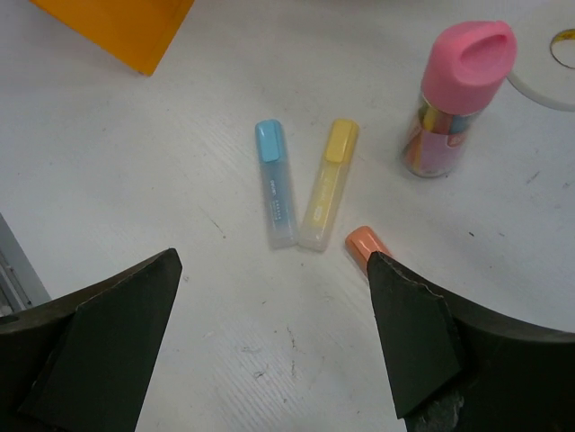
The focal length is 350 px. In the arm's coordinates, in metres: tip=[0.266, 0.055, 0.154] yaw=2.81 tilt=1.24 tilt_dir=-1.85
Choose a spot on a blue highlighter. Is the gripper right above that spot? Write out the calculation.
Blue highlighter: at (274, 184)
Going straight down, the gripper lands at: (306, 302)
Gap right in the image ≈ -0.025 m
Gap up in the image ≈ 0.096 m
Image right, in the arm's axes = (cos(yaw), sin(yaw)) = (cos(2.81), sin(2.81)) = (-0.946, 0.326)
Image up, in the arm's axes = (-sin(yaw), cos(yaw)) = (-0.326, -0.946)
Move = gap right × image right + gap up × image up = -0.025 × (-0.946, 0.326) + 0.096 × (-0.326, -0.946) = (-0.008, -0.099) m
Goal = tip + move = (0.266, 0.055) + (-0.008, -0.099) = (0.258, -0.044) m
Distance to move = √((-0.008)² + (-0.099)²) = 0.099 m
Lined up (within 0.02 m)? 0.099 ≥ 0.02, so no
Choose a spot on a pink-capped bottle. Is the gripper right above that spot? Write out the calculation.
Pink-capped bottle: at (454, 100)
Going straight down, the gripper lands at: (306, 302)
Gap right in the image ≈ 0.095 m
Gap up in the image ≈ 0.095 m
Image right, in the arm's axes = (cos(yaw), sin(yaw)) = (cos(2.81), sin(2.81)) = (-0.946, 0.326)
Image up, in the arm's axes = (-sin(yaw), cos(yaw)) = (-0.326, -0.946)
Move = gap right × image right + gap up × image up = 0.095 × (-0.946, 0.326) + 0.095 × (-0.326, -0.946) = (-0.121, -0.059) m
Goal = tip + move = (0.266, 0.055) + (-0.121, -0.059) = (0.145, -0.004) m
Distance to move = √((-0.121)² + (-0.059)²) = 0.135 m
Lined up (within 0.02 m)? 0.135 ≥ 0.02, so no
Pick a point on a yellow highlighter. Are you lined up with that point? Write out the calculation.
Yellow highlighter: at (328, 184)
Going straight down, the gripper lands at: (306, 302)
Gap right in the image ≈ 0.021 m
Gap up in the image ≈ 0.093 m
Image right, in the arm's axes = (cos(yaw), sin(yaw)) = (cos(2.81), sin(2.81)) = (-0.946, 0.326)
Image up, in the arm's axes = (-sin(yaw), cos(yaw)) = (-0.326, -0.946)
Move = gap right × image right + gap up × image up = 0.021 × (-0.946, 0.326) + 0.093 × (-0.326, -0.946) = (-0.050, -0.081) m
Goal = tip + move = (0.266, 0.055) + (-0.050, -0.081) = (0.216, -0.026) m
Distance to move = √((-0.050)² + (-0.081)²) = 0.095 m
Lined up (within 0.02 m)? 0.095 ≥ 0.02, so no
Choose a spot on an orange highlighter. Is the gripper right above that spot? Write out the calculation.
Orange highlighter: at (364, 246)
Going straight down, the gripper lands at: (306, 302)
Gap right in the image ≈ 0.046 m
Gap up in the image ≈ 0.039 m
Image right, in the arm's axes = (cos(yaw), sin(yaw)) = (cos(2.81), sin(2.81)) = (-0.946, 0.326)
Image up, in the arm's axes = (-sin(yaw), cos(yaw)) = (-0.326, -0.946)
Move = gap right × image right + gap up × image up = 0.046 × (-0.946, 0.326) + 0.039 × (-0.326, -0.946) = (-0.056, -0.022) m
Goal = tip + move = (0.266, 0.055) + (-0.056, -0.022) = (0.210, 0.033) m
Distance to move = √((-0.056)² + (-0.022)²) = 0.060 m
Lined up (within 0.02 m)? 0.060 ≥ 0.02, so no
